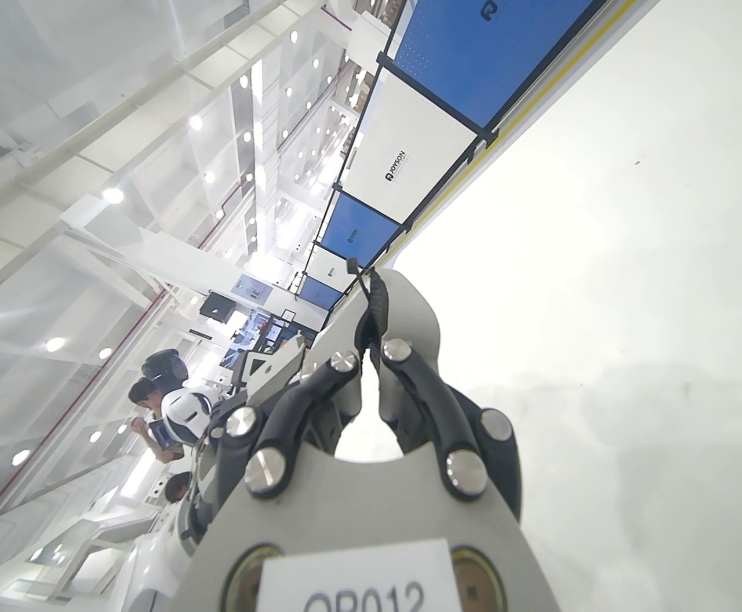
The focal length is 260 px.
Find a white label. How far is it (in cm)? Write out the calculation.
Position in the image: (397, 576)
Opposite edges: (261, 575), (454, 575)
Size in pixels = 454 - 261 = 193 px
Real size: about 3.5 cm
Distance from the camera = focal length * real size / size in pixels = 260 * 3.5 / 193 = 4.7 cm
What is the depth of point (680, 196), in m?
0.169
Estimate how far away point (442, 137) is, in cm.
226.6
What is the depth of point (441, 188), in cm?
267.8
